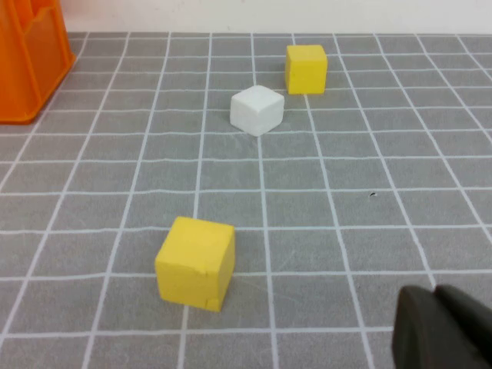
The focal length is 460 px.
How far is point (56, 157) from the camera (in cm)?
37.0
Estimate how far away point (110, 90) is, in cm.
45.4
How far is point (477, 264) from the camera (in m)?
0.284
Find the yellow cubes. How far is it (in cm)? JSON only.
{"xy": [195, 262], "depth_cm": 24.0}
